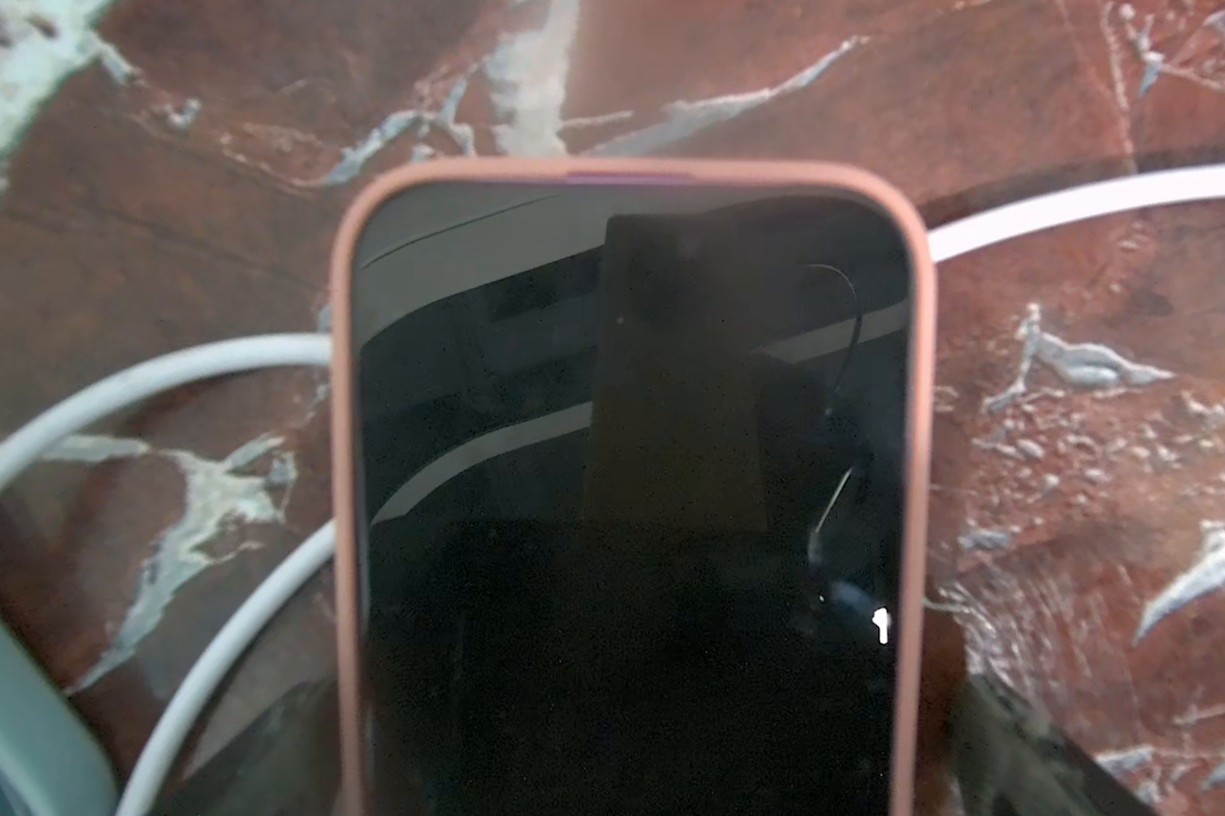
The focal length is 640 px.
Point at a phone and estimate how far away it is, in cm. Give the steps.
Pixel: (532, 657)
Edge pixels: (337, 538), (922, 538)
Size in the image = 922 - 337 = 585 px
Physical size ≈ 7.9 cm
Distance from the camera = focal length * physical size / size in the image = 640 * 7.9 / 585 = 8.6 cm
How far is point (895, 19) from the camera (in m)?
0.094
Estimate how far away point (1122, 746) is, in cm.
9.8
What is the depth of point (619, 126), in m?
0.096
